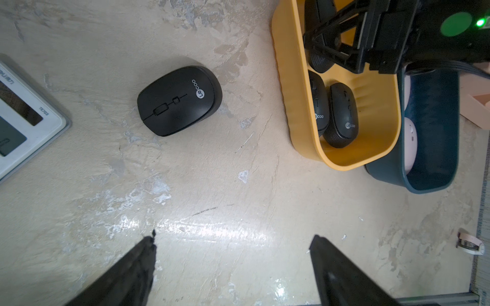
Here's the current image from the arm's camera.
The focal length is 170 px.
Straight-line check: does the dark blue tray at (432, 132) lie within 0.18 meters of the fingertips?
no

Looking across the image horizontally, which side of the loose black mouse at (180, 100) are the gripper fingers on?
right

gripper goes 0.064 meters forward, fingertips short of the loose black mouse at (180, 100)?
yes

